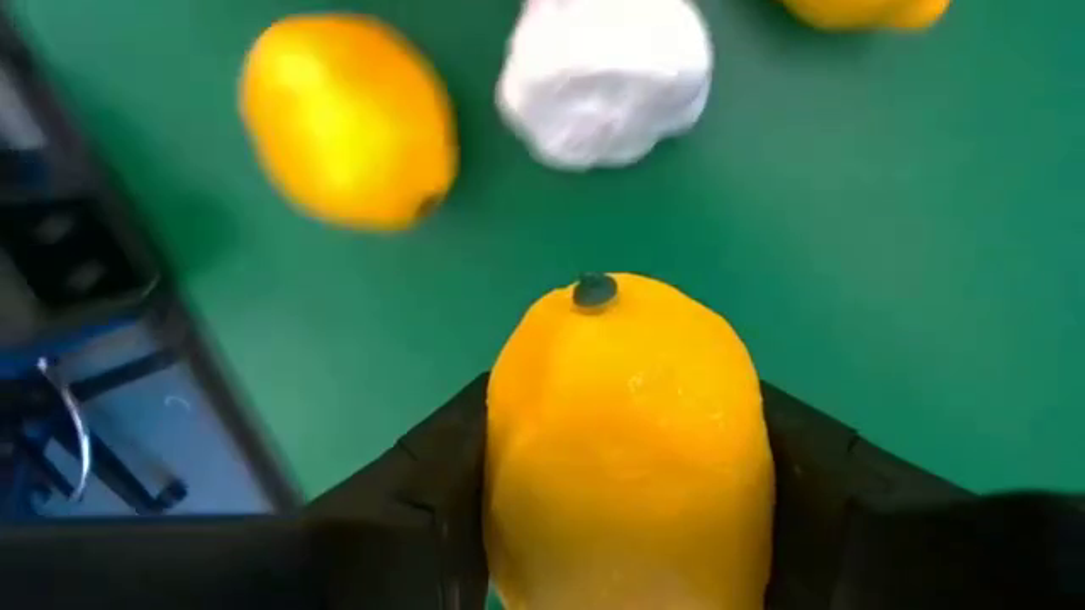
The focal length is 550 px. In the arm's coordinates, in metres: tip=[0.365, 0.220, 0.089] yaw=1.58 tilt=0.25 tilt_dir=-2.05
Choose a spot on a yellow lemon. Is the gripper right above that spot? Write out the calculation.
Yellow lemon: pixel (623, 415)
Going straight down, the gripper lands at: (594, 397)
Offset right in the image ≈ 0.007 m
Offset up in the image ≈ 0.013 m (measured parallel to the ground, though from here the point appears below the landing spot)
Image right, in the arm's axes = (cos(yaw), sin(yaw)) = (cos(1.58), sin(1.58)) = (-0.009, 1.000)
Image up, in the arm's axes = (-sin(yaw), cos(yaw)) = (-1.000, -0.009)
Move = offset right × image right + offset up × image up = 0.007 × (-0.009, 1.000) + 0.013 × (-1.000, -0.009) = (-0.013, 0.007) m
New position = tip + move = (0.365, 0.220) + (-0.013, 0.007) = (0.352, 0.227) m
Length of the move = √((-0.013)² + 0.007²) = 0.015 m
Lined up (within 0.02 m)? 0.015 < 0.02, so yes
